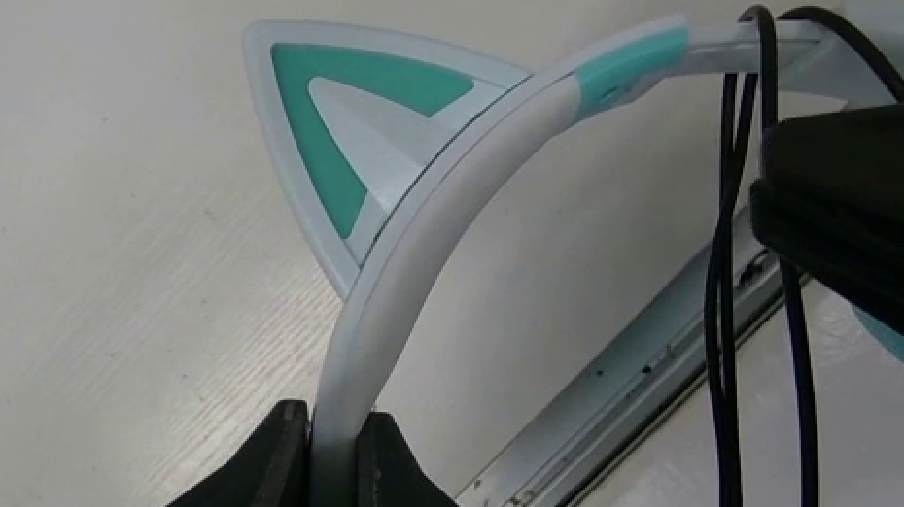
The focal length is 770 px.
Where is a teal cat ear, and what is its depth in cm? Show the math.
Position in the image: (358, 105)
Opposite edges: (250, 29), (421, 172)
Size in the image = sqrt((421 - 250)**2 + (172 - 29)**2) = 223 px
True size ~ 4.1 cm
Depth = focal length * true size / size in the image = 770 * 4.1 / 223 = 14.2 cm
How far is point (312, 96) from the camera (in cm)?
13.5
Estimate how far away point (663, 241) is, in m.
0.358
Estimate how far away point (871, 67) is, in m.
0.140
